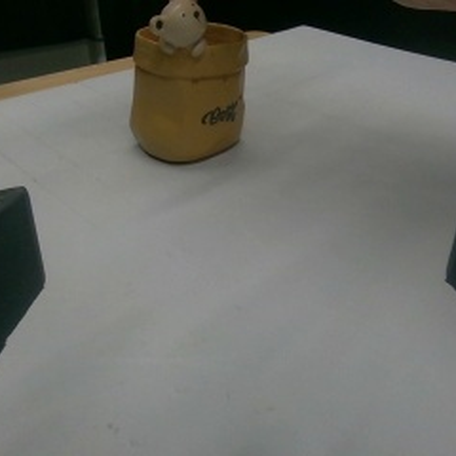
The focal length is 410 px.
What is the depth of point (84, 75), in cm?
44.3
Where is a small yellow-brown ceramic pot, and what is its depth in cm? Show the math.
Location: (189, 92)
Opposite edges: (134, 79), (244, 85)
Apparent span = sqrt((244 - 134)**2 + (85 - 79)**2) = 110 px
True span ~ 7.5 cm
Depth = focal length * true span / apparent span = 410 * 7.5 / 110 = 28.0 cm
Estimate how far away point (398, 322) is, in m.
0.187
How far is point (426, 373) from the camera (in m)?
0.166
